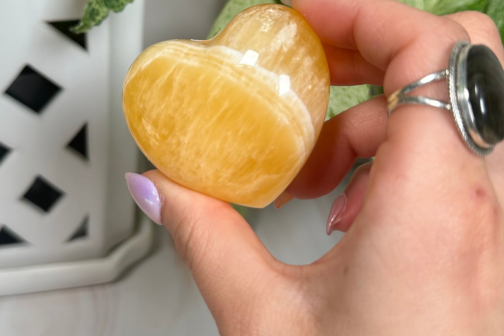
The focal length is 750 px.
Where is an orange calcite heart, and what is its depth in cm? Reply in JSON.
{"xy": [232, 105], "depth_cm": 22.2}
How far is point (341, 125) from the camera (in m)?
0.289
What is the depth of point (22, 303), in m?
0.366
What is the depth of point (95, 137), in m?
0.338
